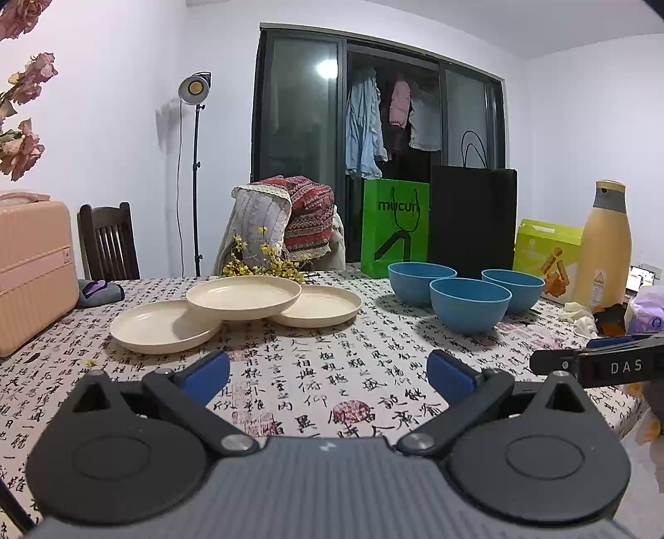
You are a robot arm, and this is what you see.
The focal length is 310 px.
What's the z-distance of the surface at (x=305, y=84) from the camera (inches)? 83.3 in.
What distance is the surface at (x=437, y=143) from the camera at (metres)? 3.132 m.
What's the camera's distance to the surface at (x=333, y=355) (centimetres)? 44.1 cm.
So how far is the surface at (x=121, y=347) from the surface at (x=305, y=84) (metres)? 2.363 m.
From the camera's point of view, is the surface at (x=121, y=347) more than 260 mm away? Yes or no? Yes.
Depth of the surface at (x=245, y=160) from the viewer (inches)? 78.8 in.
